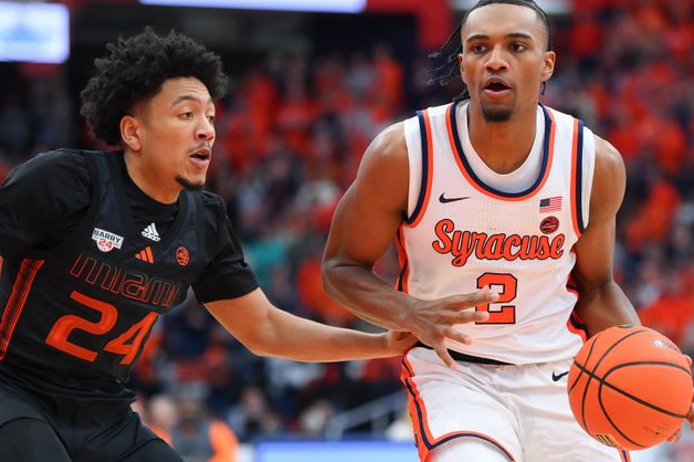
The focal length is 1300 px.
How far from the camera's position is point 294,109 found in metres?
18.1

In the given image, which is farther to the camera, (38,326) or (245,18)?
(245,18)

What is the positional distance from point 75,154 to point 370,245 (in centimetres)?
108

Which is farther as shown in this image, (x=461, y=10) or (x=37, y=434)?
(x=461, y=10)

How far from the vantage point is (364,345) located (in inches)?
194

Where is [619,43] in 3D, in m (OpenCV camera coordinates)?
(4.19, -2.88, 20.08)

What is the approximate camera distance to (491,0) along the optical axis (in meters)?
4.59

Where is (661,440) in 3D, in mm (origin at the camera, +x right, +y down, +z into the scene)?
(1014, 676, 4200)

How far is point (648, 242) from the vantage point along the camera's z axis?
52.3ft

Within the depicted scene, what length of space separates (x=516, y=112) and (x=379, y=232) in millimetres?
635

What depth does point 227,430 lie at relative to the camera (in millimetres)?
11264

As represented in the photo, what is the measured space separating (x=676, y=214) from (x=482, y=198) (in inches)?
505

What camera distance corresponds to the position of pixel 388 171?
4517 millimetres

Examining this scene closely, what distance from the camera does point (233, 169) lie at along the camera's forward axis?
55.8ft

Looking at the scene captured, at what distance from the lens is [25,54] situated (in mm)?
14827

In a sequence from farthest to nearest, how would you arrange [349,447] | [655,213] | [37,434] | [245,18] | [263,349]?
1. [245,18]
2. [655,213]
3. [349,447]
4. [263,349]
5. [37,434]

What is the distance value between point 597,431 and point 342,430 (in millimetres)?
8400

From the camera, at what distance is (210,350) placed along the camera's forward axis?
13410 mm

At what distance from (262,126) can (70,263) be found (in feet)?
44.6

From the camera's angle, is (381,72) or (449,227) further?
(381,72)

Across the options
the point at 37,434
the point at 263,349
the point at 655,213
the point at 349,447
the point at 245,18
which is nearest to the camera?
the point at 37,434

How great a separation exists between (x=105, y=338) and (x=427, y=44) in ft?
50.7

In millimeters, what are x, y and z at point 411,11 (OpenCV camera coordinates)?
(975, -3311, 19630)
